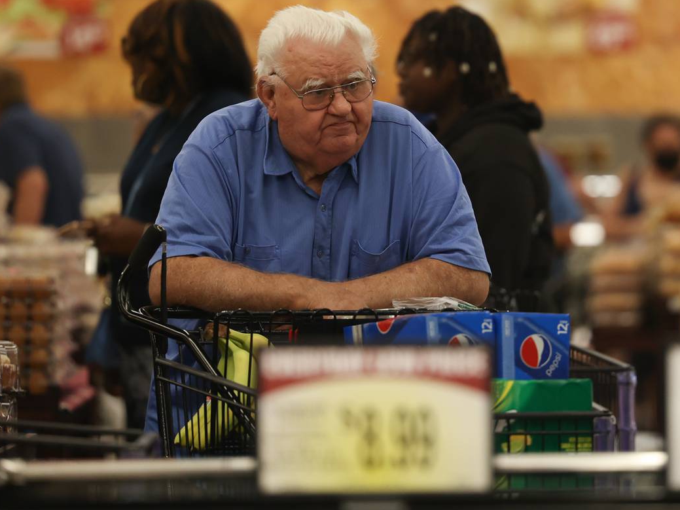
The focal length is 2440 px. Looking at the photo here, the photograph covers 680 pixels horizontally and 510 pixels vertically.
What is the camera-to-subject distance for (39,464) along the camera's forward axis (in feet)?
8.52

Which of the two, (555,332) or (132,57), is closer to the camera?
(555,332)

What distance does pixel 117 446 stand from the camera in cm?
297

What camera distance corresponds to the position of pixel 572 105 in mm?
19089

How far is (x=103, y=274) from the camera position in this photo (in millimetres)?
7839

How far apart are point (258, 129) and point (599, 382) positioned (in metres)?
1.22

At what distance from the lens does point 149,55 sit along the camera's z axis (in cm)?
733

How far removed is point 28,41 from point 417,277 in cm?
1371

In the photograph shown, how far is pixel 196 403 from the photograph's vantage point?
14.2 feet

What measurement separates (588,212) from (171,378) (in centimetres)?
1347

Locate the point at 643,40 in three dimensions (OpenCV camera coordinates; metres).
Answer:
(2.37, -1.67, 19.02)

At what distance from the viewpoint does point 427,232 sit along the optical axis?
5295mm

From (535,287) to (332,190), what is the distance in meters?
2.40

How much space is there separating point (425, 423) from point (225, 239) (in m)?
2.76

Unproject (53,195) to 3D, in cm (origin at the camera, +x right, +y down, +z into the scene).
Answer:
(-155, -32, 1321)

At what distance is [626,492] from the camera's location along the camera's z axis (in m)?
2.57

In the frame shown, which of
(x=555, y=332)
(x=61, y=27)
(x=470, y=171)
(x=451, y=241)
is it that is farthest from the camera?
(x=61, y=27)

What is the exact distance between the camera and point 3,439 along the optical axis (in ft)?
9.77

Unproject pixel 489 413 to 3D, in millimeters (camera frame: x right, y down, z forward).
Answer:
(151, 159, 2449)

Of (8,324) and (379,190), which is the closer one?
(379,190)

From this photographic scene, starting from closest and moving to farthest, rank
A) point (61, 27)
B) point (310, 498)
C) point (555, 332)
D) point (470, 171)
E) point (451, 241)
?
point (310, 498), point (555, 332), point (451, 241), point (470, 171), point (61, 27)

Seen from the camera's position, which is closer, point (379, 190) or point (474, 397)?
point (474, 397)

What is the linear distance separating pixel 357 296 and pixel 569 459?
7.52 ft
